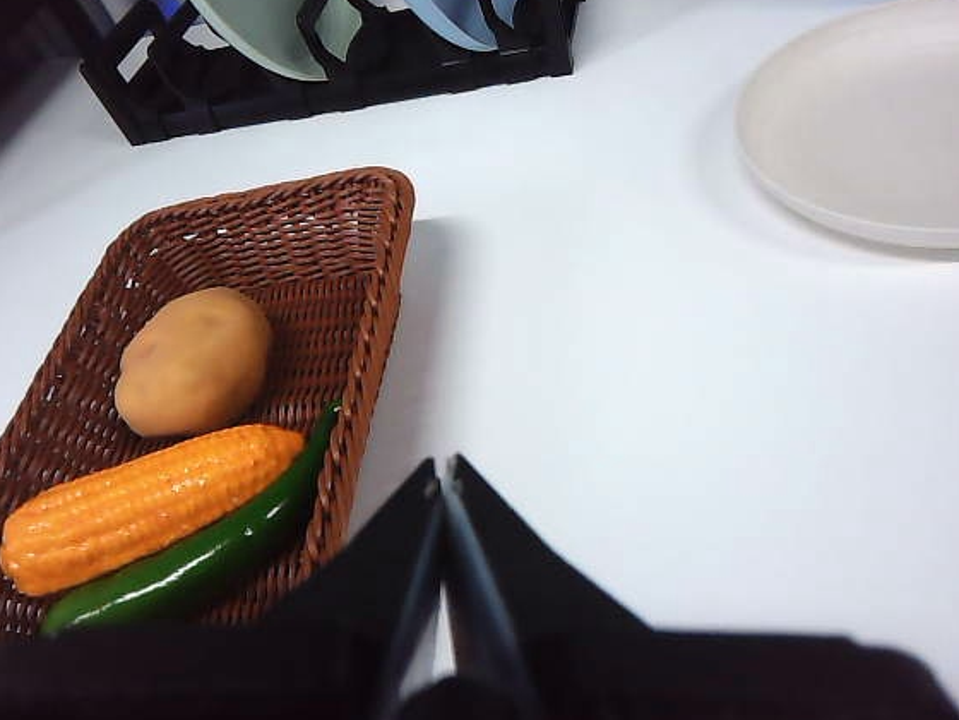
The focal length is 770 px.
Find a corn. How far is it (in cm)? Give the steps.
Pixel: (117, 515)
Endpoints: (134, 460), (168, 544)
Size in the image = √((168 - 134)² + (544 - 460)²) = 91 px
Actual size ≈ 4.0 cm
Distance = focal length · actual size / size in the image = 770 · 4.0 / 91 = 33.8 cm
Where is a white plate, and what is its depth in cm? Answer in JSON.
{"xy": [860, 117], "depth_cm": 43.0}
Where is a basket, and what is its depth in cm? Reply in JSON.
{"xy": [312, 246], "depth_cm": 46.2}
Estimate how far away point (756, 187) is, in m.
0.428
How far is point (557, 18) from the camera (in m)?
0.538
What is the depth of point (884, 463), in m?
0.305
